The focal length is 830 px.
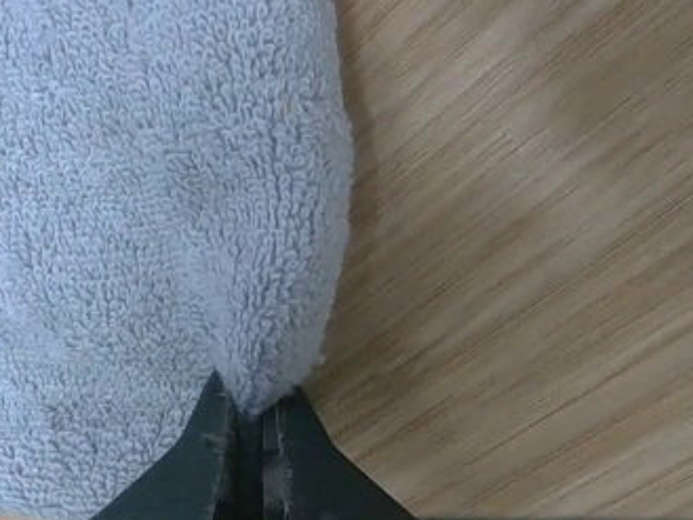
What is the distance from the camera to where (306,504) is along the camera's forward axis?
0.088 m

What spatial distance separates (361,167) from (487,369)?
4.0 centimetres

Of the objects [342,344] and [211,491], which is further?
[342,344]

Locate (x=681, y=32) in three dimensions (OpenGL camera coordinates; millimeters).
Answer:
(48, 32, -123)

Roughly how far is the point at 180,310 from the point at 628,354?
0.243ft

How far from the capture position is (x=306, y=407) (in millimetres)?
129

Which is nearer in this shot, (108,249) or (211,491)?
(211,491)

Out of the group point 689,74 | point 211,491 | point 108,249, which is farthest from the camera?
point 108,249

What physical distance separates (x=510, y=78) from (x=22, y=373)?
0.103 m

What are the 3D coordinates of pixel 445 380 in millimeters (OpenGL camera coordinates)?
(17, -21, -142)

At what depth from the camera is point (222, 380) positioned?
5.45 inches

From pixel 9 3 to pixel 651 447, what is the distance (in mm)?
130

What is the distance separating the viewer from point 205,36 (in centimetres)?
13.6

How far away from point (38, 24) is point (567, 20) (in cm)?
8.7

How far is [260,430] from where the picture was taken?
0.419 feet

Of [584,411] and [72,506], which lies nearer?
[584,411]

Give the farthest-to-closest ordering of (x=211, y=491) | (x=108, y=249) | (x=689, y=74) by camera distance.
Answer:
1. (x=108, y=249)
2. (x=689, y=74)
3. (x=211, y=491)

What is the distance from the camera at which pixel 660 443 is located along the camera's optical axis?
132mm

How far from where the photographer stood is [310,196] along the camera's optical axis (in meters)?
0.131

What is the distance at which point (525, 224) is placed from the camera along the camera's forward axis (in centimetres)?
13.4

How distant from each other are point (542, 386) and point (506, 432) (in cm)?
1.0

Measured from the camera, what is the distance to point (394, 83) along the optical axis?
138mm

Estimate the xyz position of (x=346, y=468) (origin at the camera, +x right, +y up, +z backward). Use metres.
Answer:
(0.000, -0.026, -0.101)
